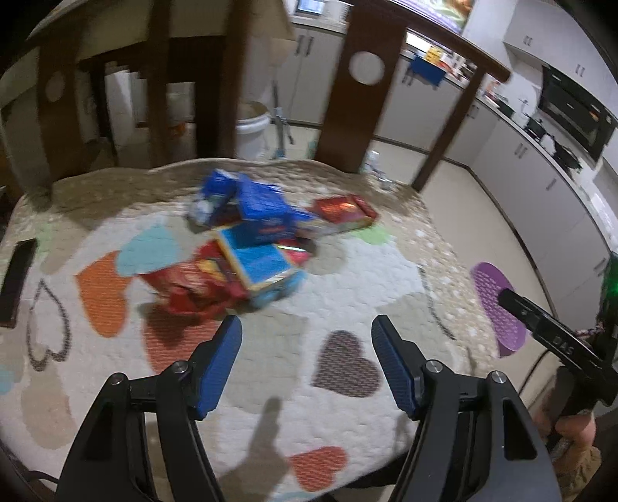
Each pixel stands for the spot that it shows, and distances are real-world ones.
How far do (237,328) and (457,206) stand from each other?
5.645ft

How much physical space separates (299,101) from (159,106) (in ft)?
4.52

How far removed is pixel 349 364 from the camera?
0.23 metres

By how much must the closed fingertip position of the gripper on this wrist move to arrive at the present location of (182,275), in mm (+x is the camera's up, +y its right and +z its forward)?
(20, -101, 43)

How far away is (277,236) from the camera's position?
238mm

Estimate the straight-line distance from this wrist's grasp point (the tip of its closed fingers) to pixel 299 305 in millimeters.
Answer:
129

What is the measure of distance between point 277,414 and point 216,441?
64mm

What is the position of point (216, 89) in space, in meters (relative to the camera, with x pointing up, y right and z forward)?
(0.209, -0.113, 0.225)

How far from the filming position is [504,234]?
4.643 feet

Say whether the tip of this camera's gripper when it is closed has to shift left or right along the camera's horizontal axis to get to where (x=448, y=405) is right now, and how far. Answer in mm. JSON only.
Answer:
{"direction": "right", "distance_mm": 43}

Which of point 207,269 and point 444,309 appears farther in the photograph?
point 444,309

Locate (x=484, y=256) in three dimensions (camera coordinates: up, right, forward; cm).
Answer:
(0.5, 106.2, 114.5)

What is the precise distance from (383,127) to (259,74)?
1605mm

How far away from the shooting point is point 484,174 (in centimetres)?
174.3

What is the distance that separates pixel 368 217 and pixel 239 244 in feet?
0.65

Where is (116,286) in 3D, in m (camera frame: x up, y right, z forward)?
(-0.034, -0.224, 0.211)

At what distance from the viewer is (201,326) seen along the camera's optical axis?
0.21 m

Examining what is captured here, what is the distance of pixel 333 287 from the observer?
28.1cm

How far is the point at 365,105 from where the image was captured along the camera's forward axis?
0.953 feet

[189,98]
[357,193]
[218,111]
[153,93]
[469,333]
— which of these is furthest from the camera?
[189,98]

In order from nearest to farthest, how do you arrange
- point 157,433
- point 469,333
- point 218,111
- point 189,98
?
point 157,433
point 218,111
point 469,333
point 189,98

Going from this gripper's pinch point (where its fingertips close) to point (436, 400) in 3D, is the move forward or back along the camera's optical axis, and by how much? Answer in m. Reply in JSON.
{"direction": "back", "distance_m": 0.075}

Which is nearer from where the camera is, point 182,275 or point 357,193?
point 182,275

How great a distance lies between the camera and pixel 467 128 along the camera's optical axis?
1.52 meters

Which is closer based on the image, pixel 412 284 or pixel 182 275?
pixel 182 275

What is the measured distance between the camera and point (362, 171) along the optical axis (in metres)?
0.40

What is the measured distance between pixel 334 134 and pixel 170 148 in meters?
0.24
